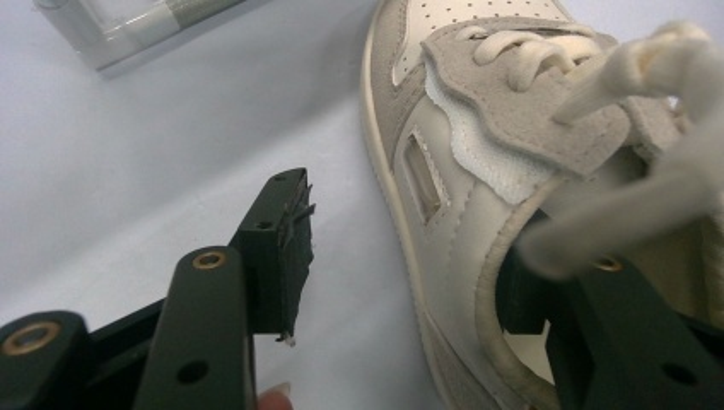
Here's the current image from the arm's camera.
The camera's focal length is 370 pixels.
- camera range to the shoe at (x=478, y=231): 0.067 m
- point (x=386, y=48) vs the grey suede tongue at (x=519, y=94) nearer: The grey suede tongue at (x=519, y=94)
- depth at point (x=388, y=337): 0.122 m
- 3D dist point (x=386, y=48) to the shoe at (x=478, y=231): 0.067 m
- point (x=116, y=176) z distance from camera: 0.128 m
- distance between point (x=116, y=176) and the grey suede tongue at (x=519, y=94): 0.130 m
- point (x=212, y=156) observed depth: 0.133 m
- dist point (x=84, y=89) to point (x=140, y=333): 0.112 m
